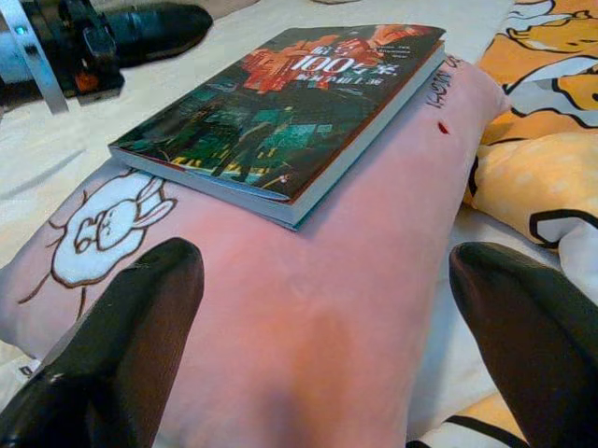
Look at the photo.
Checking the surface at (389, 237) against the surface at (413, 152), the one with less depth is the surface at (389, 237).
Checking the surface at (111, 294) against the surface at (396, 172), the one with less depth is the surface at (111, 294).
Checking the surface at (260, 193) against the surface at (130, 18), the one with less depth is the surface at (260, 193).
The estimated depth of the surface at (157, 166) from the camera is 213 millimetres.
